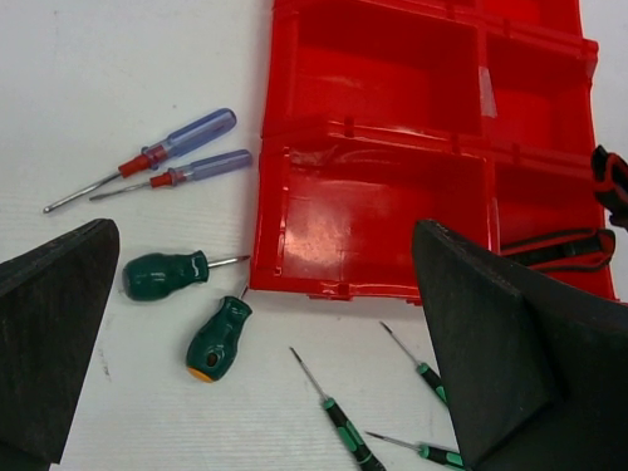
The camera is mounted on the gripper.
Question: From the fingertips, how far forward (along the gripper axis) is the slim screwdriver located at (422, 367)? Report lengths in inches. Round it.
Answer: 2 in.

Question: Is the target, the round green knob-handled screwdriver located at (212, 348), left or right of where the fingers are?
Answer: Left.

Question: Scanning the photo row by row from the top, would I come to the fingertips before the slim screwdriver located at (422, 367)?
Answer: Yes.

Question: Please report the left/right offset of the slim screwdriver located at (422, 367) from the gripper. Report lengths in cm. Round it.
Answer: 12 cm right.

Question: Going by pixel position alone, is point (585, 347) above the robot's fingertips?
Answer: No.

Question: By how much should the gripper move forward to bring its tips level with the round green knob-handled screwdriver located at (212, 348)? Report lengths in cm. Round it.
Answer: 4 cm.

